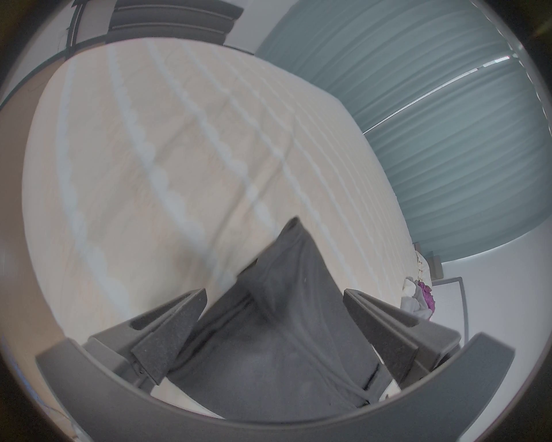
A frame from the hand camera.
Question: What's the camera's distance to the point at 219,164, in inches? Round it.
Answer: Roughly 6 in

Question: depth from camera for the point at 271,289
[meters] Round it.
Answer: Roughly 0.13 m

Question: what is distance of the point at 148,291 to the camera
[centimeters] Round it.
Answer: Roughly 8 cm

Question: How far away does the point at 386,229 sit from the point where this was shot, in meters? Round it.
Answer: Roughly 0.47 m

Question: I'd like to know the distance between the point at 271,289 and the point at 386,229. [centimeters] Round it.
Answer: Roughly 53 cm

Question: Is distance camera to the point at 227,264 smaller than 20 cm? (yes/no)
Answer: Yes

